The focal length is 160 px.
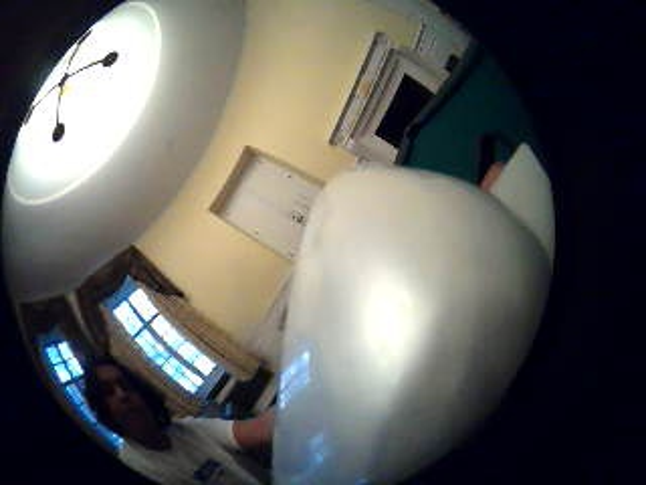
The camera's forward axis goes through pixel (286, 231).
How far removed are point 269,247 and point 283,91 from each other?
2.851 metres

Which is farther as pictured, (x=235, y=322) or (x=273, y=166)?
(x=273, y=166)

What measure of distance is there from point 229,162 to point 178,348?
356.7cm

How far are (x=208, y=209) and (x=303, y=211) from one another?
181.3cm

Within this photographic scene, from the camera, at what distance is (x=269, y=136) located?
2587mm

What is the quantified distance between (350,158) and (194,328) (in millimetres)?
3515

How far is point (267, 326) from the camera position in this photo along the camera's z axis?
2152mm

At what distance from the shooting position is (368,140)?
209.9cm

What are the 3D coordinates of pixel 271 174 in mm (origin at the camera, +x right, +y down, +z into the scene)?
(-292, -1144, 3004)

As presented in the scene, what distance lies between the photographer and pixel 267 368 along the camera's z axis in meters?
1.850

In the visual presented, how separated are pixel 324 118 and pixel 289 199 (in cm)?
155.8

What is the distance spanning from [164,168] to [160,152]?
0.353 meters

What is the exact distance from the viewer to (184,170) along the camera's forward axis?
9.425ft

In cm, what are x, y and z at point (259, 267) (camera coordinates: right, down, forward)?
(-43.8, 59.1, 249.9)

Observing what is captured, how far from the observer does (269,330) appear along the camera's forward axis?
213.4cm

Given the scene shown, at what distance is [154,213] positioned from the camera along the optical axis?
276.9cm

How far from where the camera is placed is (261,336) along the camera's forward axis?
208.3 cm

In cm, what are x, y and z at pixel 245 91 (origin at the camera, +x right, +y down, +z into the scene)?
(-80.2, -275.0, 231.8)

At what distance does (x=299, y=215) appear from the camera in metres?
2.828
